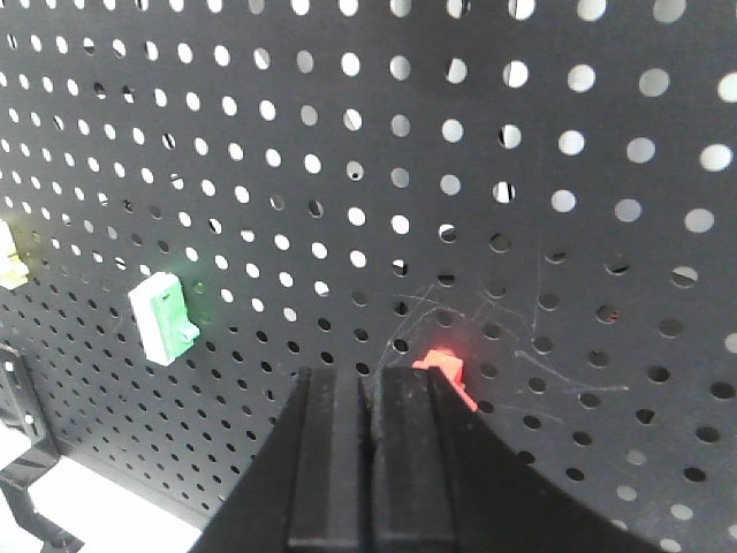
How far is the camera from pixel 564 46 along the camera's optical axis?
0.475 ft

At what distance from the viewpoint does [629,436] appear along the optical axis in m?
0.18

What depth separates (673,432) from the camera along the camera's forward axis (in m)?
0.17

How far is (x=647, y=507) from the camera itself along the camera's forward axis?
0.617 ft

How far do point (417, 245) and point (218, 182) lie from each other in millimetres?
81

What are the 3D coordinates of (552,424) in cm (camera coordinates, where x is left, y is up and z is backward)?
(-6.2, -5.6, -19.2)

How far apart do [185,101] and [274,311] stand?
86 millimetres

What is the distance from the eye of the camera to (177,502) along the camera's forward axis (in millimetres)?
352

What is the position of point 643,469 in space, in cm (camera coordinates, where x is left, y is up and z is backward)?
(-8.8, -6.8, -18.3)

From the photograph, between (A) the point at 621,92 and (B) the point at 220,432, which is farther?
(B) the point at 220,432

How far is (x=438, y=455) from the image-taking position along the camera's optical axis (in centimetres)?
7.9

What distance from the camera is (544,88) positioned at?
151 millimetres

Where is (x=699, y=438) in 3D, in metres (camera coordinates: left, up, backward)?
(-0.098, -0.054, -0.170)

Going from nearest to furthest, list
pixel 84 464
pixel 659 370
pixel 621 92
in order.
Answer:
pixel 621 92 < pixel 659 370 < pixel 84 464

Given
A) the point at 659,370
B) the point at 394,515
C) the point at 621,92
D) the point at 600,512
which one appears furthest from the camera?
the point at 600,512

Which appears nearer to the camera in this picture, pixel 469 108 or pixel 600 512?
pixel 469 108

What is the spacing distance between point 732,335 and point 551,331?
0.05 metres

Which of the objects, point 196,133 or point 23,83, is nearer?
point 196,133

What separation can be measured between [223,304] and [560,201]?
0.478ft

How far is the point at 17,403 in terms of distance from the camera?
396mm

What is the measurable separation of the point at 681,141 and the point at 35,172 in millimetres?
263

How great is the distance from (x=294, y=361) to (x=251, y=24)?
0.13 metres

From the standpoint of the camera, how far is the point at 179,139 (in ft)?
0.70
